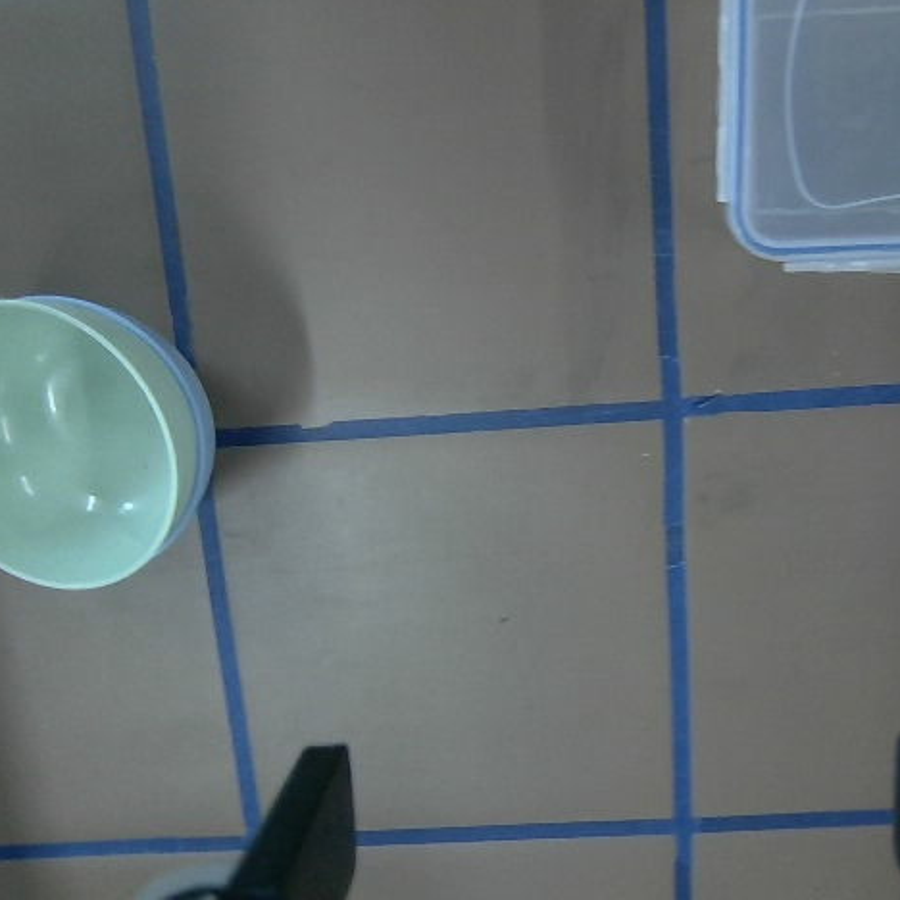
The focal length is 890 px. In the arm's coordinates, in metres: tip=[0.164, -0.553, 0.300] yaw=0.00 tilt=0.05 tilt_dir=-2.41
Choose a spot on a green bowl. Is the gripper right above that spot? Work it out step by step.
Green bowl: at (68, 456)
Spot straight below the gripper: (598, 465)
Offset right in the picture ≈ -0.272 m
Offset up in the picture ≈ 0.011 m
Picture right, in the arm's axes = (cos(yaw), sin(yaw)) = (cos(0.00), sin(0.00)) = (1.000, 0.000)
Picture up, in the arm's axes = (-sin(yaw), cos(yaw)) = (0.000, 1.000)
Move = offset right × picture right + offset up × picture up = -0.272 × (1.000, 0.000) + 0.011 × (0.000, 1.000) = (-0.272, 0.011) m
Target = tip + move = (0.164, -0.553) + (-0.272, 0.011) = (-0.108, -0.542) m
Distance to move = √((-0.272)² + 0.011²) = 0.272 m
Lined up (within 0.02 m)? 0.272 ≥ 0.02, so no
